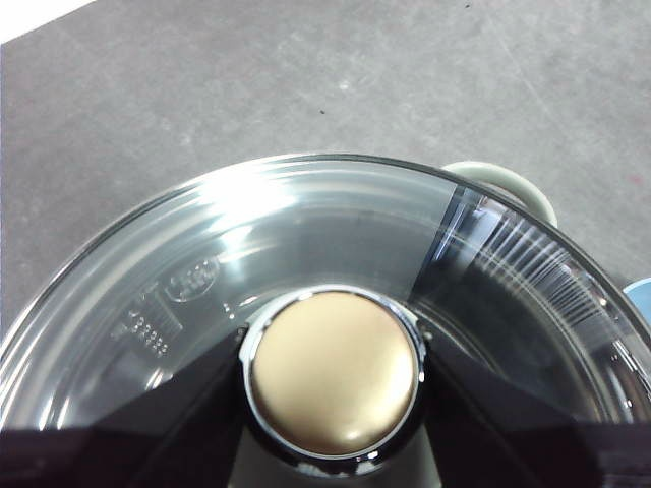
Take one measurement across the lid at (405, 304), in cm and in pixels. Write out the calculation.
Real size ≈ 20.4 cm
Edge pixels: (33, 304), (628, 304)
Size in pixels = 628 - 33 = 595 px
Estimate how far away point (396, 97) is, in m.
0.437
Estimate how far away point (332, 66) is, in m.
0.457
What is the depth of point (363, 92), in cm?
44.0
